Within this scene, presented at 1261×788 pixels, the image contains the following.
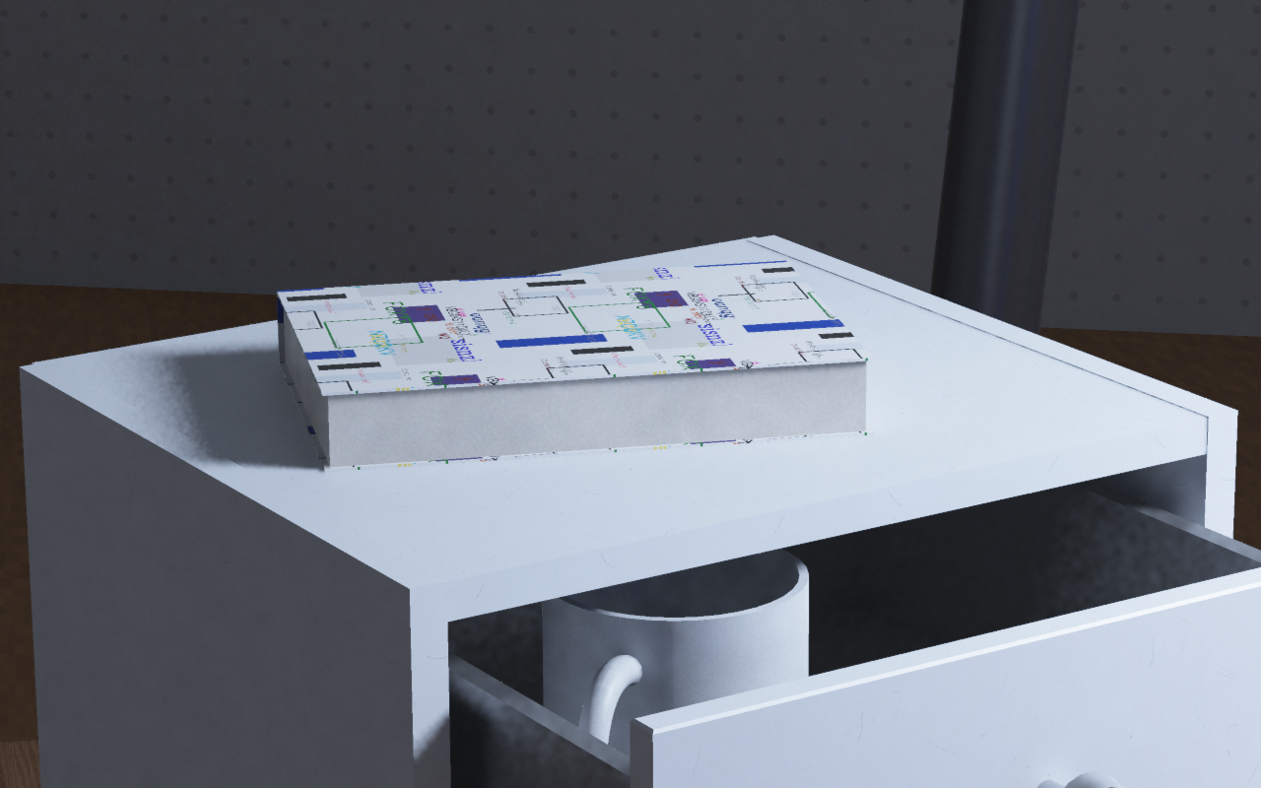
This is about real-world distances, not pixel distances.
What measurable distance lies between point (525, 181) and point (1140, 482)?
13.169 feet

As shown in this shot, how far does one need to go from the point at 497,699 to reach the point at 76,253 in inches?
172.41

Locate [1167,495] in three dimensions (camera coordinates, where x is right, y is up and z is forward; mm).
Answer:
(184, -35, 1431)

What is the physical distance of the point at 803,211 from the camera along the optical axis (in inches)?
211.78

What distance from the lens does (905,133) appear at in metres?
5.326

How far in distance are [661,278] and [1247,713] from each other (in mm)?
288

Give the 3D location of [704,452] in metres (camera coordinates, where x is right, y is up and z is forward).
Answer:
(0.024, -0.019, 1.373)

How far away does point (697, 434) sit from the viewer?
1379 mm

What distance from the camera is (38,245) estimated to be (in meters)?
5.577

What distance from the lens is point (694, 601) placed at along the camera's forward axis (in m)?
1.384

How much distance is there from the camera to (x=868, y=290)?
1.560m

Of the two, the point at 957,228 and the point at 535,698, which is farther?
the point at 957,228

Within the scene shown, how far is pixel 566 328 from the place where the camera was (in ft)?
4.649

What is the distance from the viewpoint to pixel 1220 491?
1416mm

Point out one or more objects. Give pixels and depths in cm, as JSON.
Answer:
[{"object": "book", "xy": [567, 364], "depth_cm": 137.6}]

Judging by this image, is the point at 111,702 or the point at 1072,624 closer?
the point at 1072,624

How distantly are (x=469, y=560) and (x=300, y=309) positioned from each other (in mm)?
198

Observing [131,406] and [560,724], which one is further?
[131,406]
